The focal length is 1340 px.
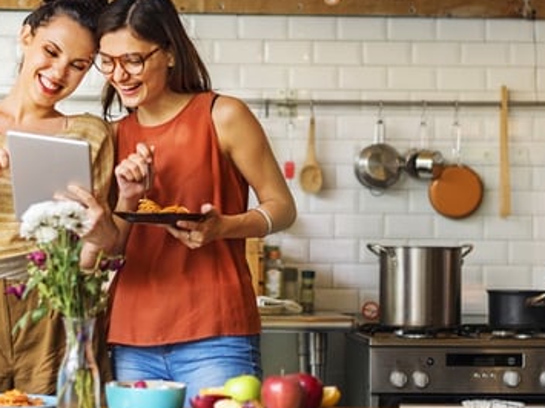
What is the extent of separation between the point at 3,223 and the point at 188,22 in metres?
2.92

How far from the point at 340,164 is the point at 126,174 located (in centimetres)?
308

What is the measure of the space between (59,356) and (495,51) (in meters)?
3.44

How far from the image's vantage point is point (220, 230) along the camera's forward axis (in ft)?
9.82

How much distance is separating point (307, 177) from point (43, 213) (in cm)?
342

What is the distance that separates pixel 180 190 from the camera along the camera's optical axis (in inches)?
125

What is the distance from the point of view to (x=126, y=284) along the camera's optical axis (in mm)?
3113

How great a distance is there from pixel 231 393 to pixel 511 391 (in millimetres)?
2574

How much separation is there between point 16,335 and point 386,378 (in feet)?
6.83

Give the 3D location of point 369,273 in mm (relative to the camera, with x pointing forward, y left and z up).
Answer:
(5977, -429, -311)

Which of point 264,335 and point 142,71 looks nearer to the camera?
point 142,71

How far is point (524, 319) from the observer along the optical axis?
17.7 feet

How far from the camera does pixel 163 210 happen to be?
115 inches

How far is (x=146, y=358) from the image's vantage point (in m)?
3.08

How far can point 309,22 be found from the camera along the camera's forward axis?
6.02 m

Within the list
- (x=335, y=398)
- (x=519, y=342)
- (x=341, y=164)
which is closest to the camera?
(x=335, y=398)

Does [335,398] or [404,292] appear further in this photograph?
[404,292]

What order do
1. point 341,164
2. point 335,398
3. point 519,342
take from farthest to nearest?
point 341,164, point 519,342, point 335,398

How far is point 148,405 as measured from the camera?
2.69m

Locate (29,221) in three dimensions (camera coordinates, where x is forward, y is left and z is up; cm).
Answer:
(259, 47, -3)

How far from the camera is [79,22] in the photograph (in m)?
3.26

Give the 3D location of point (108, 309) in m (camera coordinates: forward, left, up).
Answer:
(3.26, 0.40, -0.26)
